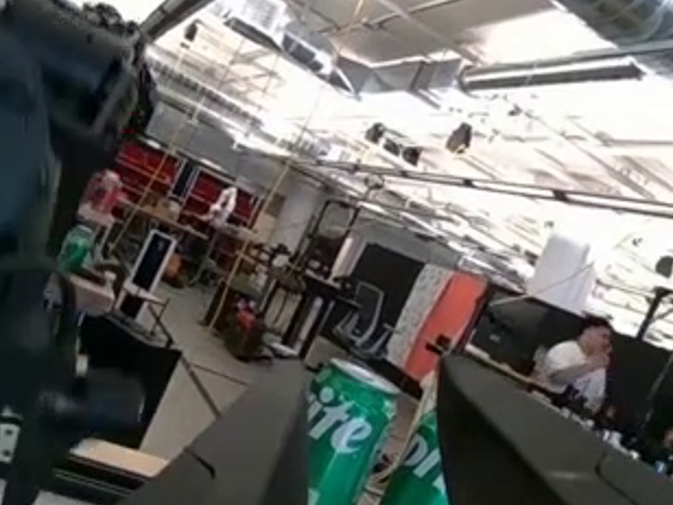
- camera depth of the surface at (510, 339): 4740 millimetres
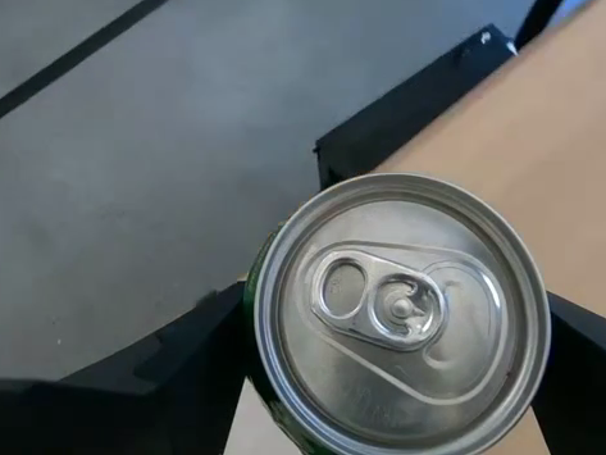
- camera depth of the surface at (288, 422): 76 millimetres
